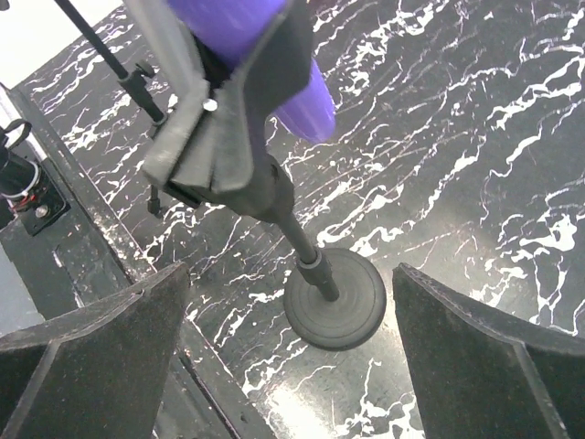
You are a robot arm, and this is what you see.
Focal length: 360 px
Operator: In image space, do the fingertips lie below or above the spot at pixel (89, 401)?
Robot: In the 2D image, the fingertips are above the spot at pixel (89, 401).
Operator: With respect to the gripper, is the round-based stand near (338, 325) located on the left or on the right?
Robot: My answer: right.
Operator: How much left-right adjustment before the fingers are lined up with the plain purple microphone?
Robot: About 0.018 m left.
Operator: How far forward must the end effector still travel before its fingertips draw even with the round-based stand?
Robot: Still 0.075 m.
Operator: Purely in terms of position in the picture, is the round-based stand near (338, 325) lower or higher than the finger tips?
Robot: The round-based stand near (338, 325) is lower in the picture.
